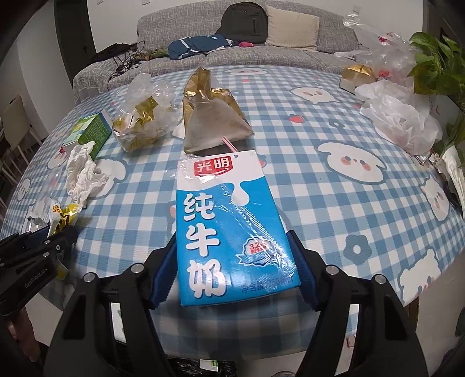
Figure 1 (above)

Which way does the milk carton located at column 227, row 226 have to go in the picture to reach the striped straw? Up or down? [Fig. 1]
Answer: Up.
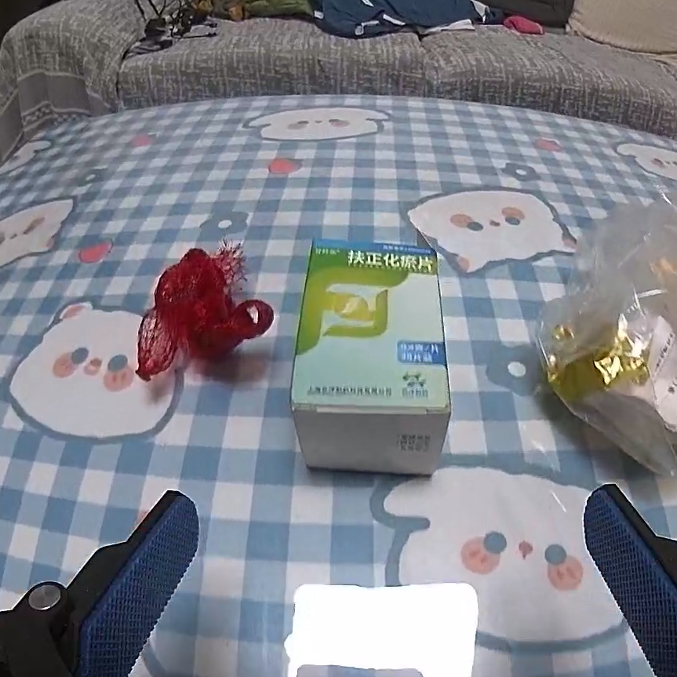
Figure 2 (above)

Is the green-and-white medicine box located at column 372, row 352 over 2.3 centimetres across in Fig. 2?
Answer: Yes.
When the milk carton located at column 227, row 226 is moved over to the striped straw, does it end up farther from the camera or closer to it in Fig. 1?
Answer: Farther.
